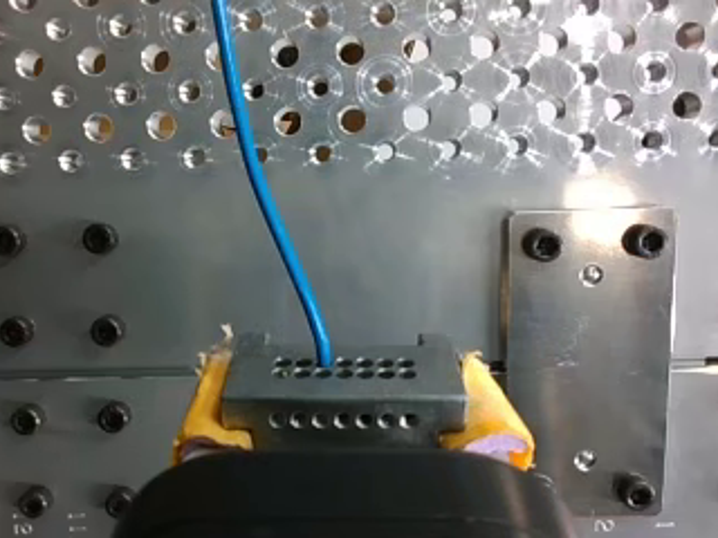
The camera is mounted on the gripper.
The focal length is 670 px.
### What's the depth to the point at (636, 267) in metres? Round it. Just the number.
0.21

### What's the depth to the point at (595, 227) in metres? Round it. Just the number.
0.21

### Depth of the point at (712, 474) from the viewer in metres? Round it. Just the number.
0.22

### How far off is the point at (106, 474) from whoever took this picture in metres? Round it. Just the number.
0.23

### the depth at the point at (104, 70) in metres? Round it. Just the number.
0.21

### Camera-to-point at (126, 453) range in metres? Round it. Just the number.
0.23

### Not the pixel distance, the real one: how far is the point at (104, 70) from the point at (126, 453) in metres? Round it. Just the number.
0.13

